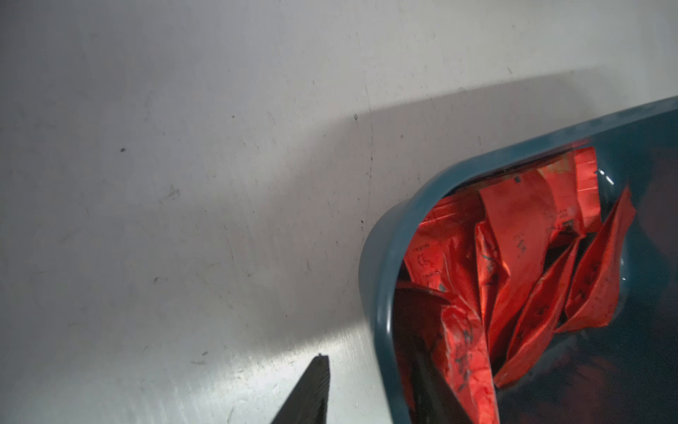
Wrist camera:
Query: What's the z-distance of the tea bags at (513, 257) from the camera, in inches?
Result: 4.6 inches.
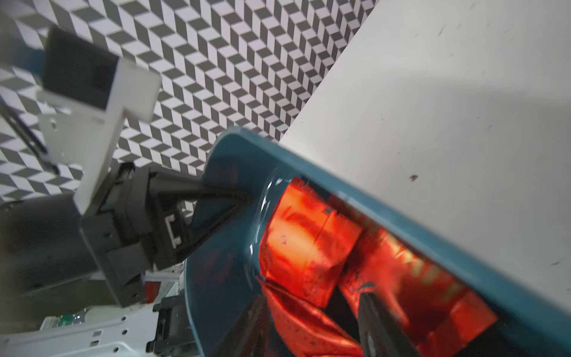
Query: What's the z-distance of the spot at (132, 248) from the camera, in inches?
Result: 4.7 inches.
